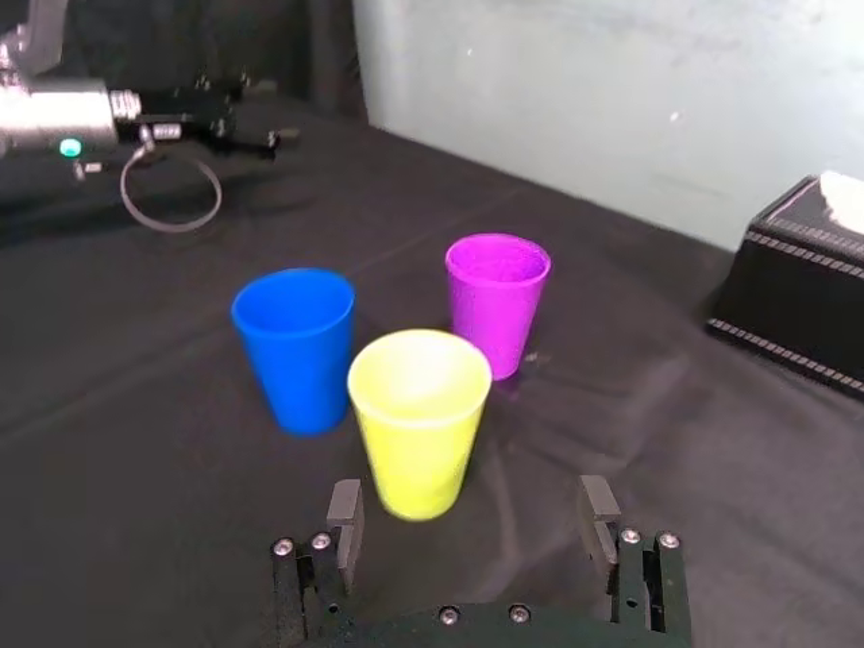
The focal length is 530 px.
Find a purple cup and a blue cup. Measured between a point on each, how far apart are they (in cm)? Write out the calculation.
Purple cup: at (498, 299), depth ≈ 30.7 cm
Blue cup: at (296, 348), depth ≈ 26.6 cm
Gap across the image ≈ 10.9 cm
Depth gap = 30.7 − 26.6 = 4.1 cm
Straight-line distance = √(gap across the image² + depth gap²) = √(10.9² + 4.1²) = 11.6 cm
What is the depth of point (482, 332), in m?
0.329
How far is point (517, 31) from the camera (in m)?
0.870
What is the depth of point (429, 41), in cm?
100.9
